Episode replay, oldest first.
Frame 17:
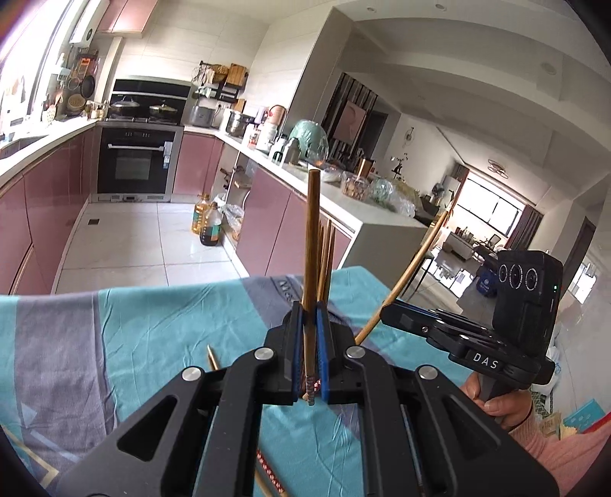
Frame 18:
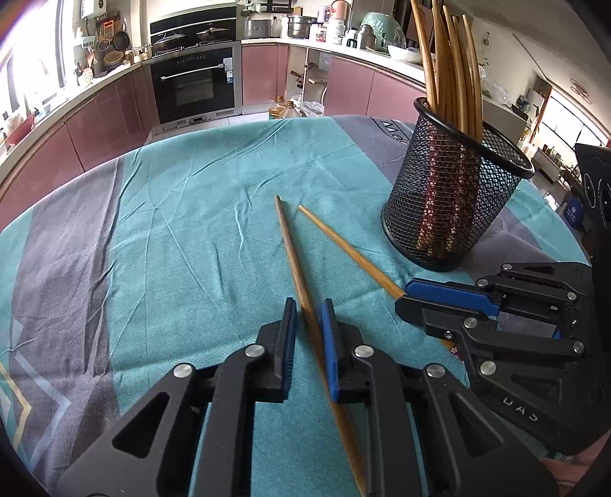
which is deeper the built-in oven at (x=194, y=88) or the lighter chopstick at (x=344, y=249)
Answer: The built-in oven
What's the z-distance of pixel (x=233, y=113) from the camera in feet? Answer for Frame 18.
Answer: Around 6.4 feet
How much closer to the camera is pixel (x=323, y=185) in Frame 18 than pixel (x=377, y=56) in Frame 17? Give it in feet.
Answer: 6.2 feet
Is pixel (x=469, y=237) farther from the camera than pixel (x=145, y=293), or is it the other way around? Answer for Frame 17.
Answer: Pixel (x=469, y=237)
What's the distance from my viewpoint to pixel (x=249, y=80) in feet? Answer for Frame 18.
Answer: Around 5.7 feet
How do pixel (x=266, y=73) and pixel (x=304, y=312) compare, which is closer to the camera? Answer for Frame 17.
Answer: Pixel (x=304, y=312)
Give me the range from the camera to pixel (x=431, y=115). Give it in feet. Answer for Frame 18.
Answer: Around 0.3 feet
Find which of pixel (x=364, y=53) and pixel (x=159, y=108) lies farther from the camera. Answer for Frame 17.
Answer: Pixel (x=364, y=53)
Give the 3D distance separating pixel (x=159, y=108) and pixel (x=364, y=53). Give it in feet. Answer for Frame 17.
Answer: Around 8.3 feet
